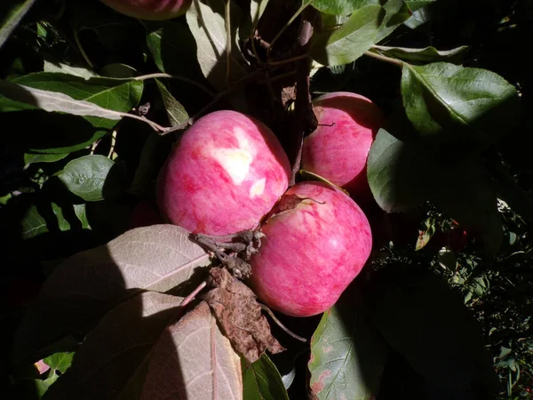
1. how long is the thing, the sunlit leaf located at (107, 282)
about 4.1 inches
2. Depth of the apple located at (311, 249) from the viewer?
about 12.4 inches
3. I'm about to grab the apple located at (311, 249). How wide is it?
about 2.8 inches
